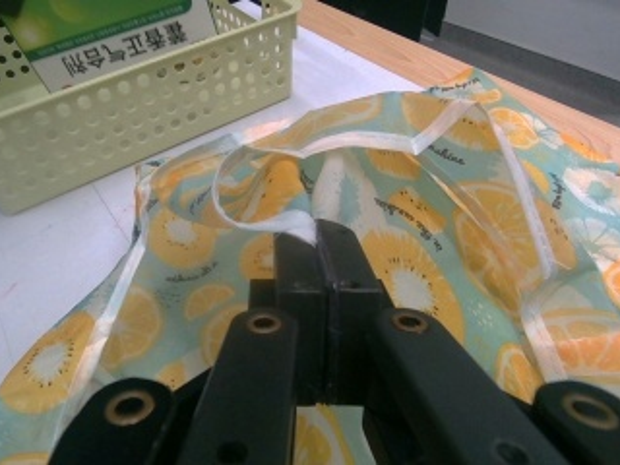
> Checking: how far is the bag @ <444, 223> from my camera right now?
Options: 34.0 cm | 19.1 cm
19.1 cm
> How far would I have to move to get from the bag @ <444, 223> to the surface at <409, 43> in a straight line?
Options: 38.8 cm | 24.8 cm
38.8 cm
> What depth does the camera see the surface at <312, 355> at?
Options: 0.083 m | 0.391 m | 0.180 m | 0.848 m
0.083 m
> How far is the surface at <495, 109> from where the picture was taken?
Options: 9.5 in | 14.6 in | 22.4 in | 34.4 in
14.6 in
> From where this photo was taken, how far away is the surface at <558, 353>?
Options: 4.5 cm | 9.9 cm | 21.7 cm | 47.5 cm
21.7 cm
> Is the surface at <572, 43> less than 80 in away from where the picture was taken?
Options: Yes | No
Yes
